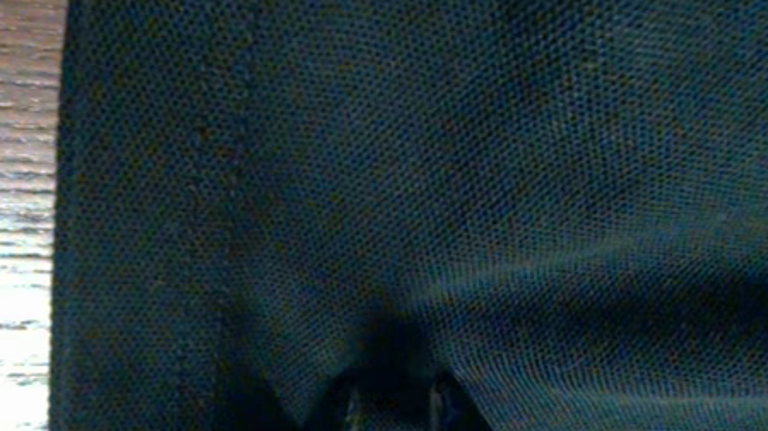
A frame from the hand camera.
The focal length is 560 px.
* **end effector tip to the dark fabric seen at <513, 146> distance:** 49 mm.
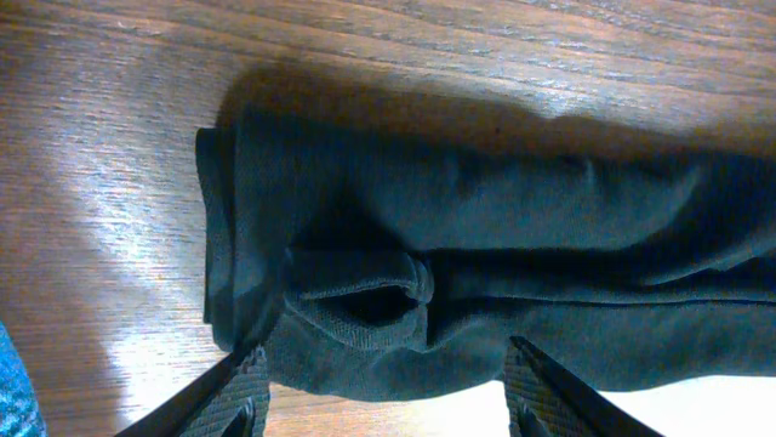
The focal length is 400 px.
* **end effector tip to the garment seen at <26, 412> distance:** 146 mm.
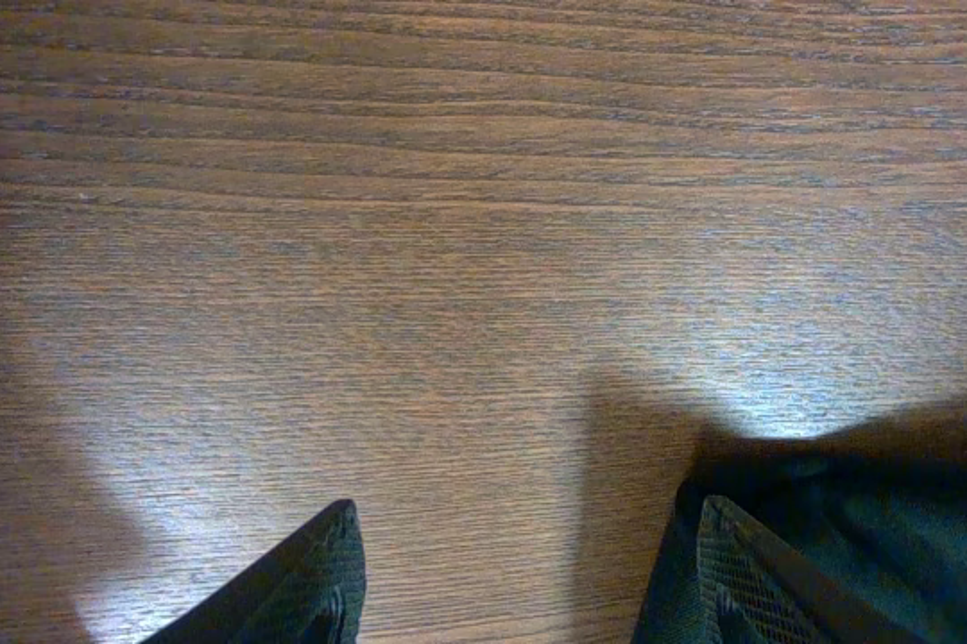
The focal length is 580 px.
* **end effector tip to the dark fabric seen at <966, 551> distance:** 181 mm.
